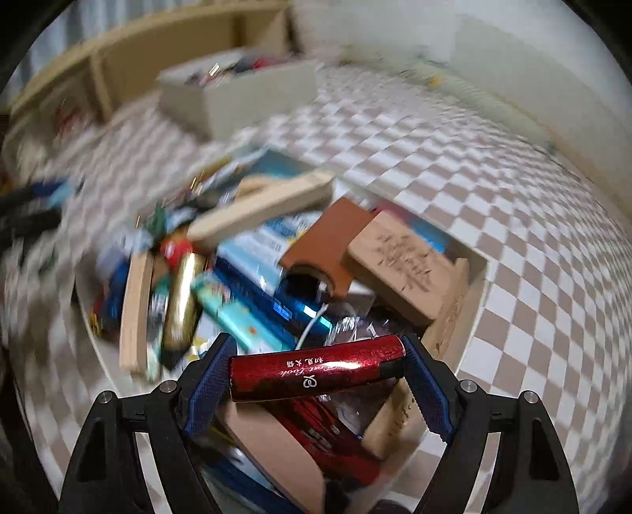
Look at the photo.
[INFO] viewer distance to the red tube seen at column 316, row 371: 0.096 metres.
[INFO] d(the point at column 371, row 121, the red tube seen at column 316, row 371): 0.482 metres.
[INFO] sensor-to-point at column 294, row 63 distance: 0.399 metres.
